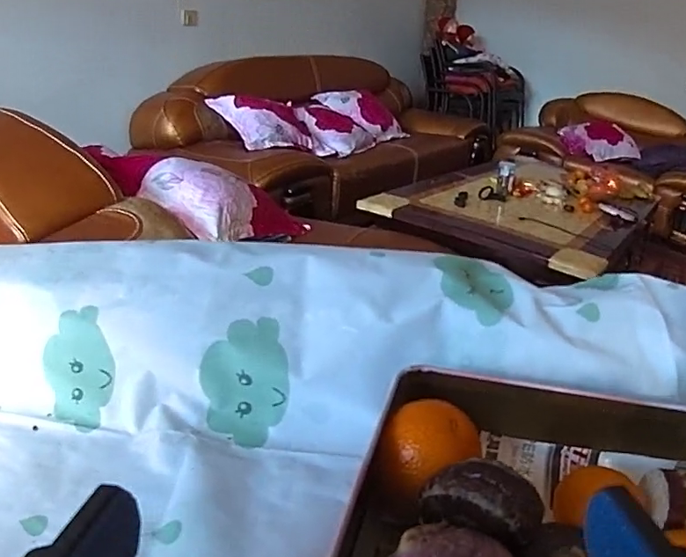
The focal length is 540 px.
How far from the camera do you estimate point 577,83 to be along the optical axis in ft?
12.37

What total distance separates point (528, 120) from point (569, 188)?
2456 millimetres

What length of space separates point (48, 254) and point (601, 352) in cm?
31.4

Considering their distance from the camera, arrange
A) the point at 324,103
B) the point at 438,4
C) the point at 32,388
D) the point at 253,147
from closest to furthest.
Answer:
the point at 32,388 → the point at 253,147 → the point at 324,103 → the point at 438,4

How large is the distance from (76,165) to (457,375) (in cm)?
110.8

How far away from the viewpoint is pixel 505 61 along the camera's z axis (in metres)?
4.04

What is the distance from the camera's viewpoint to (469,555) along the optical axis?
0.432 ft

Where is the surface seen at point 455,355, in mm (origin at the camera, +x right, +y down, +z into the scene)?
(53, 36, 248)

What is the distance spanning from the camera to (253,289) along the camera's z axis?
268 mm

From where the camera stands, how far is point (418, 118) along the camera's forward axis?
11.324 ft

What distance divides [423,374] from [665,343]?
0.449ft

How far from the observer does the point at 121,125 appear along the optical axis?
2.42m

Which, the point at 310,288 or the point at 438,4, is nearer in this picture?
the point at 310,288

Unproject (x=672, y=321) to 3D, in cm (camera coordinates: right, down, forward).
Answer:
(18.0, 1.9, 25.4)

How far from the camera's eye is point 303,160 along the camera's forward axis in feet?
7.19

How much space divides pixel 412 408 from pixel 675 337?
16.0 centimetres

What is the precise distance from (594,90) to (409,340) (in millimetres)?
4245

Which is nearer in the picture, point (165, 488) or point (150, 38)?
point (165, 488)

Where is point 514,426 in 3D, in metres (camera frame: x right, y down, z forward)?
(0.077, 0.066, 0.227)

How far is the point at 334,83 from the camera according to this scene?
3.14m

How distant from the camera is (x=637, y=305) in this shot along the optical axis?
261mm

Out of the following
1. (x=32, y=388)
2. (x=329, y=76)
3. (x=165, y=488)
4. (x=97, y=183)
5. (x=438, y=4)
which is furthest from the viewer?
(x=438, y=4)

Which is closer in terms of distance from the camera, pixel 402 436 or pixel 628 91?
pixel 402 436
